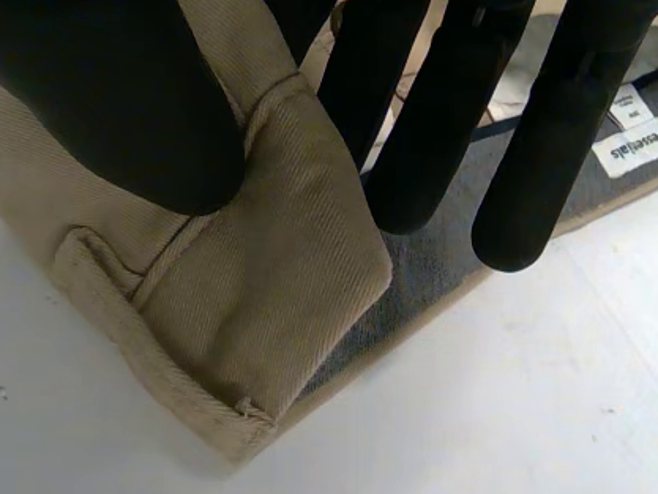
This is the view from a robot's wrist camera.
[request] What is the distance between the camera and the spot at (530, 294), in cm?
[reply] The depth is 21.1 cm.
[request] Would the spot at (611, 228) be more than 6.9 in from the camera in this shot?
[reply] yes
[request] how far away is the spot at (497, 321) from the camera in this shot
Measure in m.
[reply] About 0.198 m.
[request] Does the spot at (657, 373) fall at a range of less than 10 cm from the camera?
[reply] no
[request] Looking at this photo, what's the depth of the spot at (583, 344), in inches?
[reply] The depth is 8.4 in.
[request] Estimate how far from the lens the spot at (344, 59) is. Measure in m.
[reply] Looks like 0.136 m.
